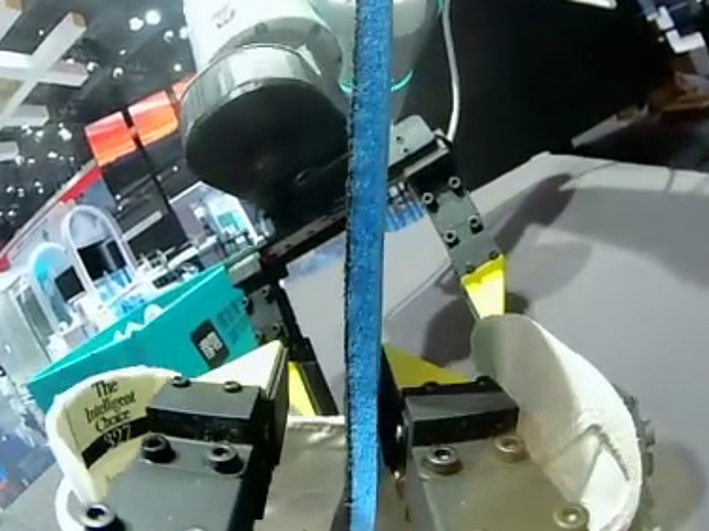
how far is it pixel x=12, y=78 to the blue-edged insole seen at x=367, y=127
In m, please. 6.51 m
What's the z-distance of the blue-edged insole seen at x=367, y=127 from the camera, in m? 0.07 m
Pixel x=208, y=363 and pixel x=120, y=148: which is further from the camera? pixel x=120, y=148
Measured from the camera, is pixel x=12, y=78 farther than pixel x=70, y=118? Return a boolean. false
